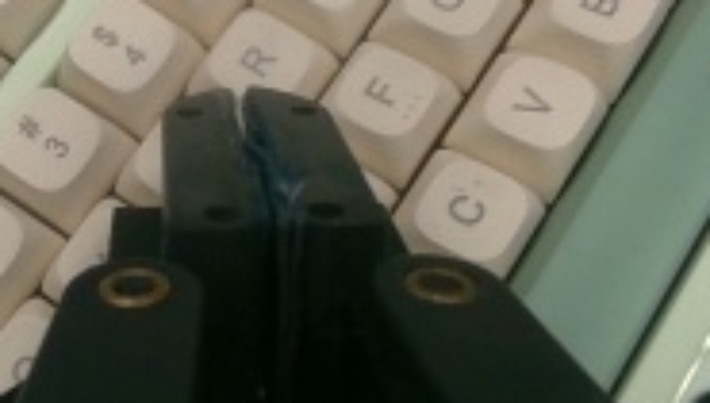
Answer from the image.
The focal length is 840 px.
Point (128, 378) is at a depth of 2.5 inches.
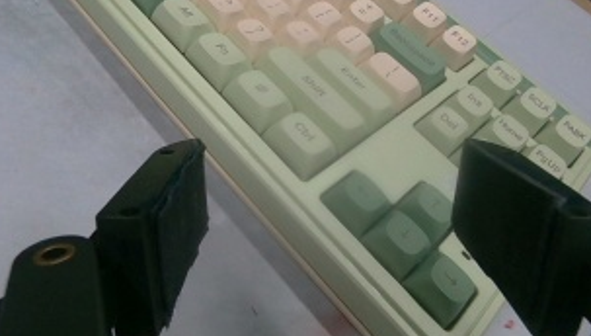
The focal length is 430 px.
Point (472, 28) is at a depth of 11.5 inches.
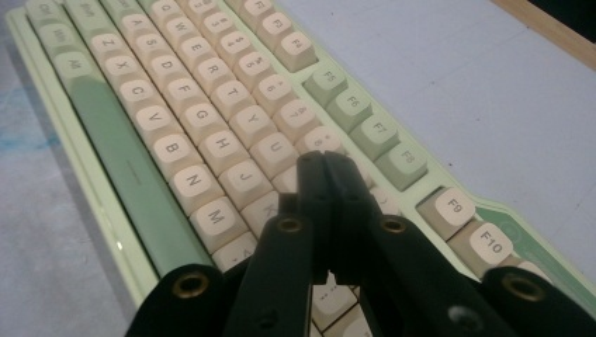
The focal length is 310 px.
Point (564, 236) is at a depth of 6.9 inches.
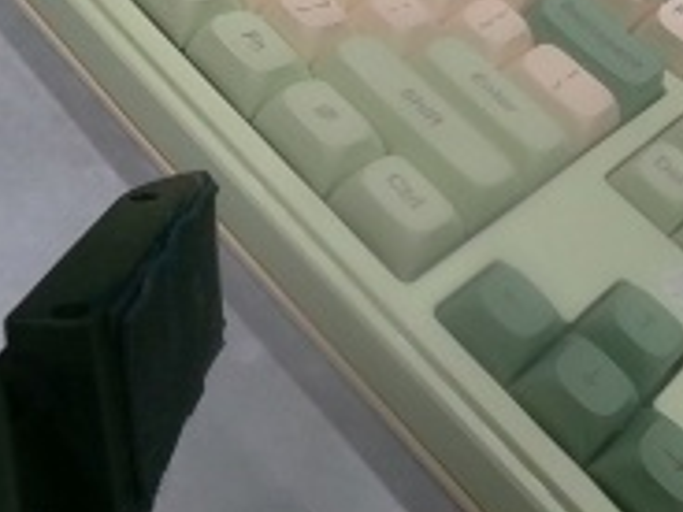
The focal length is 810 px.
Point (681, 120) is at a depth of 7.3 inches.
